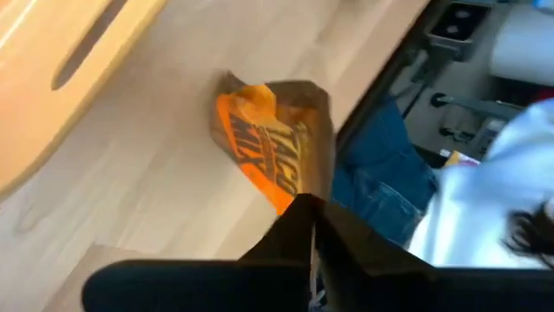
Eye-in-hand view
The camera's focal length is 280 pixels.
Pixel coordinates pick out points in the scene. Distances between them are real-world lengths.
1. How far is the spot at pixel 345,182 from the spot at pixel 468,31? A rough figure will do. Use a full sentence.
In the real scene, the spot at pixel 345,182 and the spot at pixel 468,31 are separated by 411 mm, point to point.
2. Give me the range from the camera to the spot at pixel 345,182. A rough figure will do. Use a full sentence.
Measured from the camera, the spot at pixel 345,182 is 630 mm away.
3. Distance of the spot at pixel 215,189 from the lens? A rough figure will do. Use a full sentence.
Measured from the camera, the spot at pixel 215,189 is 211 mm away.
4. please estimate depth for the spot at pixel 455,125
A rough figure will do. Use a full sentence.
The camera is separated from the spot at pixel 455,125 by 2468 mm.
